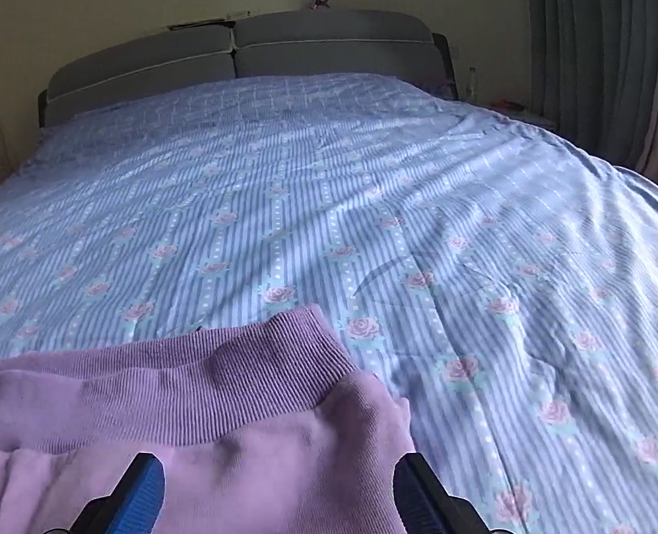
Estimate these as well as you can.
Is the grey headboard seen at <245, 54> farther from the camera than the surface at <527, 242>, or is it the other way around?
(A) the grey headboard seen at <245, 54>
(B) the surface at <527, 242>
(A)
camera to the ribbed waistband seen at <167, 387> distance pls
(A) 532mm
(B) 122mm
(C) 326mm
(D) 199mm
(D)
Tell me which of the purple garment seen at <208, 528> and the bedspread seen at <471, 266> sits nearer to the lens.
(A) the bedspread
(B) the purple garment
(B)
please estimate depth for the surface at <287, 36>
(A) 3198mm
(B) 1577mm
(B)
